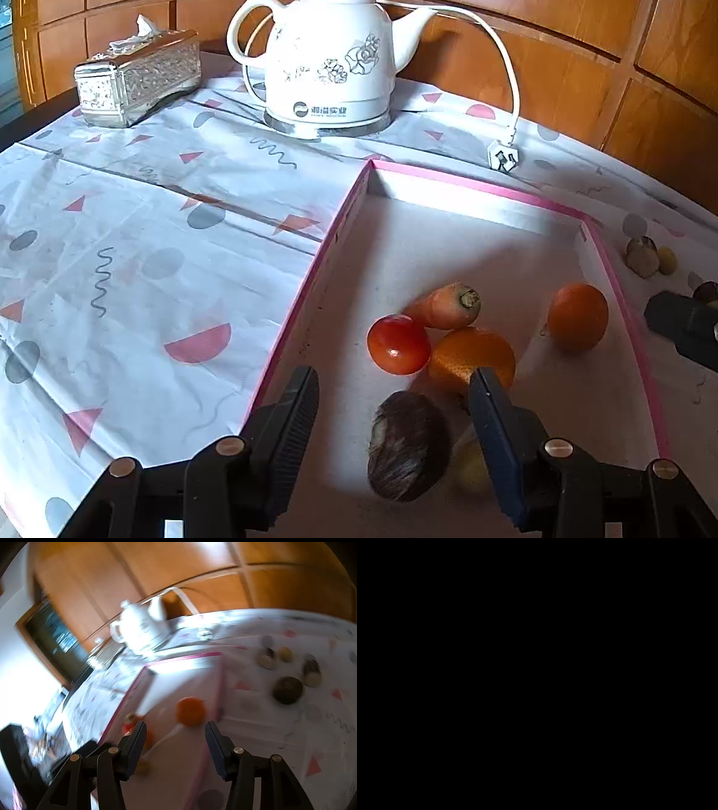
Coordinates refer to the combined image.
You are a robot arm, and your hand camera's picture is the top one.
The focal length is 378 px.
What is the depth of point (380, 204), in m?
0.29
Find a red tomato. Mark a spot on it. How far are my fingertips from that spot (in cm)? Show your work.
Where the fingertips would meet: at (390, 370), depth ≈ 13.1 cm
Red tomato: at (399, 344), depth ≈ 16.3 cm
Ahead = object depth - fingertip depth = 16.3 - 13.1 = 3.2 cm
Right of the fingertips ≈ 0.4 cm
Down from the fingertips ≈ -0.3 cm
Straight-line distance = √(ahead² + right² + down²) = √(3.2² + 0.4² + (-0.3)²) = 3.2 cm
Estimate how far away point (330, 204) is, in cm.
28.6
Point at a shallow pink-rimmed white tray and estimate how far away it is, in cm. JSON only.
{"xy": [476, 193], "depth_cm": 29.0}
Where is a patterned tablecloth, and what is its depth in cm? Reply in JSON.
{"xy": [119, 245], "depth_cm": 22.0}
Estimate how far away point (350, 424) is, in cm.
15.8
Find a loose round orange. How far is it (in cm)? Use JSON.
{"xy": [577, 316], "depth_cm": 18.9}
